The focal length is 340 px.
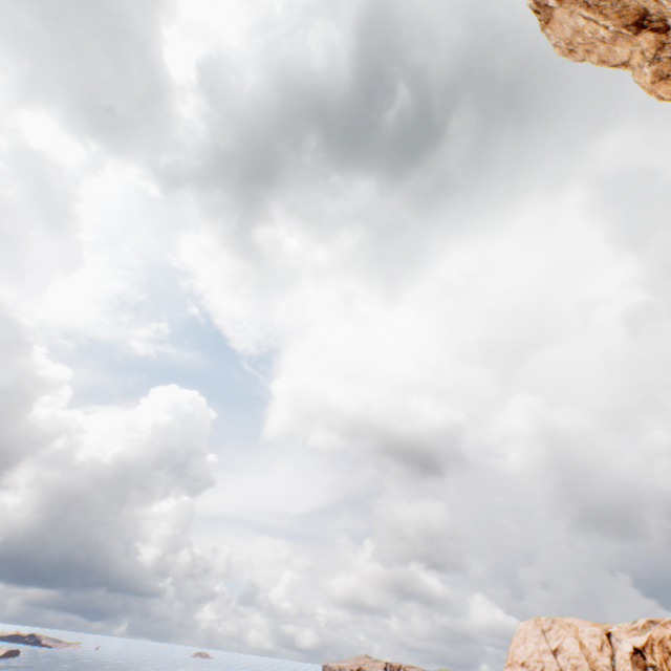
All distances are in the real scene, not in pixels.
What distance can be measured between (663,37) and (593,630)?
306ft

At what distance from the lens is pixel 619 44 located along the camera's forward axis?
1529 cm

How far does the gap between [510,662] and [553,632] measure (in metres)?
11.5

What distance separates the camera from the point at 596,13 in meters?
14.3

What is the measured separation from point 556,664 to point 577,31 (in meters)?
101

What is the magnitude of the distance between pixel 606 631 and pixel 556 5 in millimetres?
95155

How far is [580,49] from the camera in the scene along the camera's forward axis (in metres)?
17.5

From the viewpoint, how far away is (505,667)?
73562mm

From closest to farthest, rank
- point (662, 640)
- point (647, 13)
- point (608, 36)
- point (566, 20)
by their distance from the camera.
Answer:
point (647, 13) < point (608, 36) < point (566, 20) < point (662, 640)

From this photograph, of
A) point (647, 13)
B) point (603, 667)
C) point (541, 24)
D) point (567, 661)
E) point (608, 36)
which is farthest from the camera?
point (567, 661)

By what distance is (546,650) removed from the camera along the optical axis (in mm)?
70312

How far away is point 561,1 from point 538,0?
190 centimetres

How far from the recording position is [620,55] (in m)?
16.1

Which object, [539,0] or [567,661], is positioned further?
[567,661]

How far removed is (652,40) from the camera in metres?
13.9

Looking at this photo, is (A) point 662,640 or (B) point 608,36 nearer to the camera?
(B) point 608,36

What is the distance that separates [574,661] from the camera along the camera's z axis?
6544 cm

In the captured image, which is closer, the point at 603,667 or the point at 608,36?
the point at 608,36

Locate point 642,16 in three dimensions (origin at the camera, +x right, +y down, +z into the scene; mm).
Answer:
(12076, -12571, 13211)

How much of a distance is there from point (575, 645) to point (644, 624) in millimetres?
15602

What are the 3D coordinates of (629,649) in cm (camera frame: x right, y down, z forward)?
(4550, 4858, 5191)

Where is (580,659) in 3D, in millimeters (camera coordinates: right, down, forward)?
(47202, 62565, 64688)

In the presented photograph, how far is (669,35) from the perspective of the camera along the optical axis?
43.8 ft
